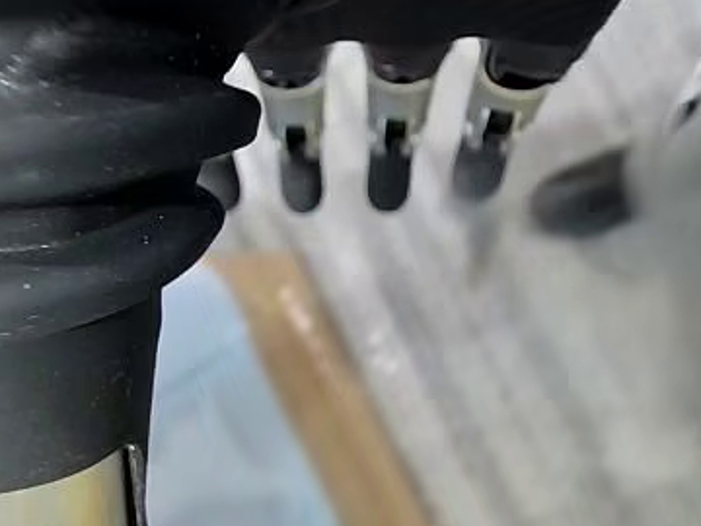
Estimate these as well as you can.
please estimate depth for point x=633, y=51
Give it in cm. Just the number. Answer: 51.1
From this vantage point, how far off is point x=587, y=304 (cm)? Just the number. Answer: 54.4
How far is point x=374, y=328 to point x=587, y=304 (cm)? Just the number. Answer: 19.5
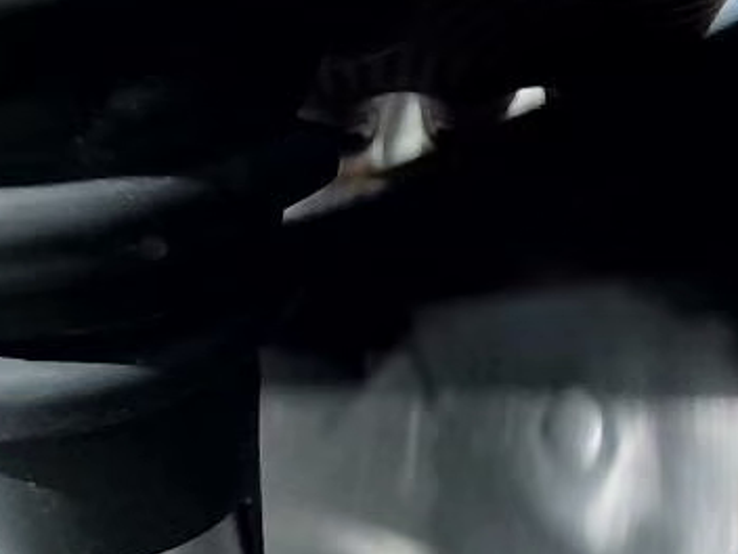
please estimate depth for point x=17, y=179
Give it in cm. Just the number. Answer: 6.2
From this vantage point, how far off is point x=5, y=1 (cm)? Just the number. Answer: 5.0
How far is point x=17, y=179 to point x=15, y=116 (cm)? Just the number. Answer: 0.7
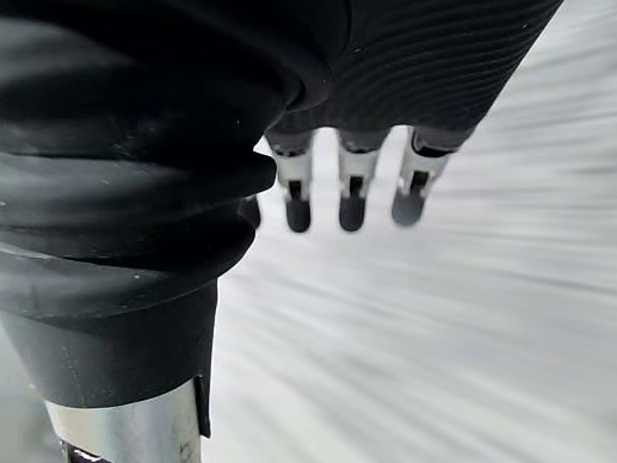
please estimate depth for point x=314, y=90
Give it in cm. Just the number. Answer: 6.4
From this vantage point, how far off is point x=140, y=257 (cm)? Just the number. Answer: 5.3
How far is point x=394, y=109 to point x=140, y=257 (cm)? Just the number. Answer: 6.4
